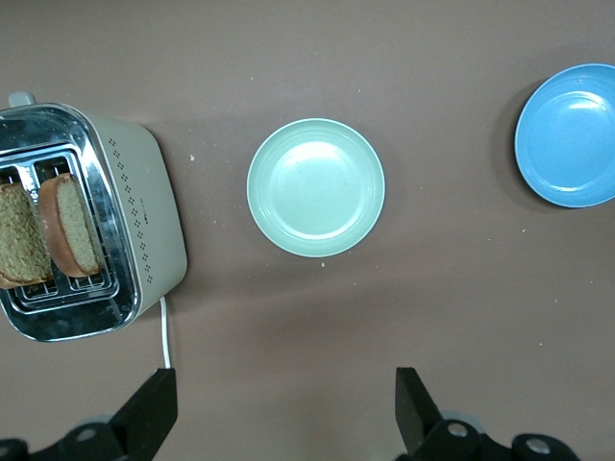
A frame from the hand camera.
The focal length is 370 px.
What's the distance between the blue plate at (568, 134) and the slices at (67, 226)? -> Looks like 649mm.
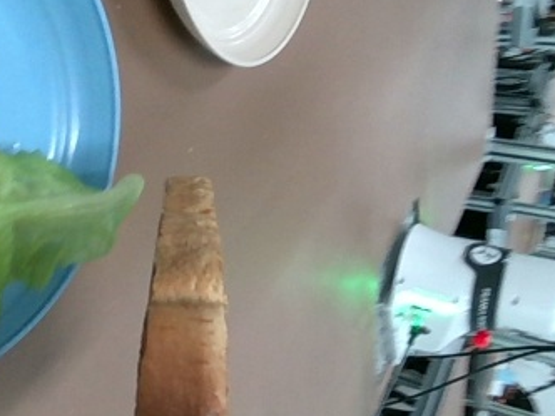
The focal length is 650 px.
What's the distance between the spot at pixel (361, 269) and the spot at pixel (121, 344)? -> Looks like 486mm.
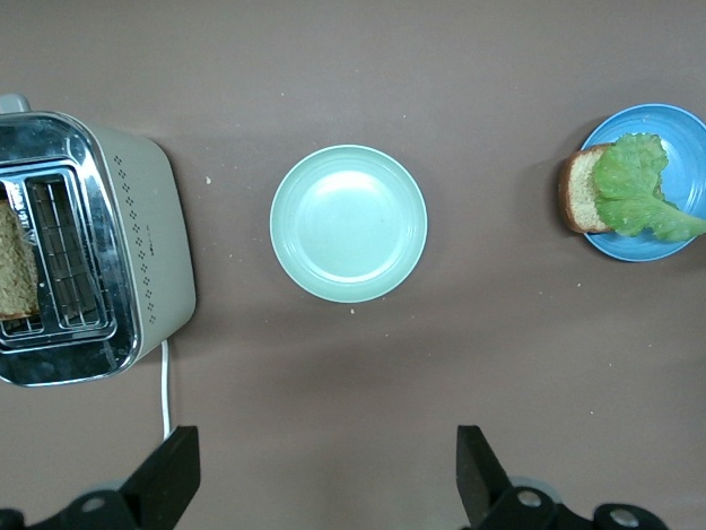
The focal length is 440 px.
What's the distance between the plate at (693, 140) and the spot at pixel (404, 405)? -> Looks like 516mm.
